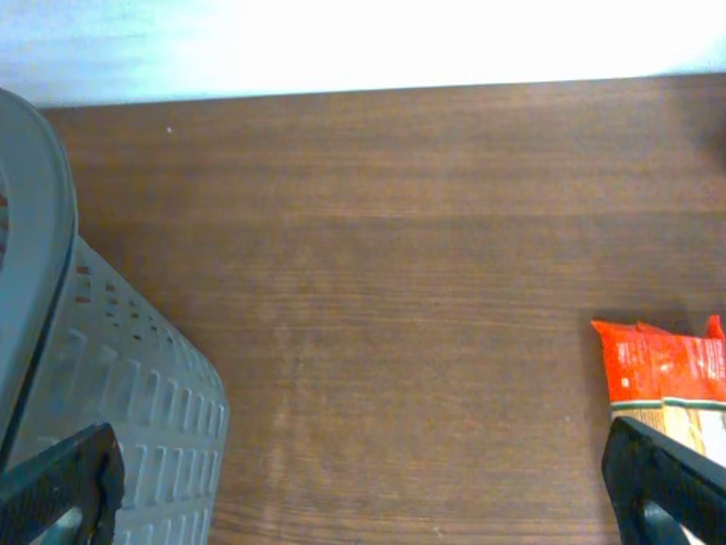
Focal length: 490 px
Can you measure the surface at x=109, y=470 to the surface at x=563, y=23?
I get 0.476 meters.
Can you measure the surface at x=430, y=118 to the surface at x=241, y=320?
I get 0.267 meters.
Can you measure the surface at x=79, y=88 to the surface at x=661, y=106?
I get 0.605 meters.
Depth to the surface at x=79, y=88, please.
0.542 meters from the camera.
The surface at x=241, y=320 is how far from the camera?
It's 0.433 meters away.
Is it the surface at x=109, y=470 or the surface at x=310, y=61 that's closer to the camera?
Closer: the surface at x=109, y=470
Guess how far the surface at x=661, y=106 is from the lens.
Its depth is about 0.461 meters.
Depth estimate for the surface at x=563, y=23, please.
It's 0.427 meters away.
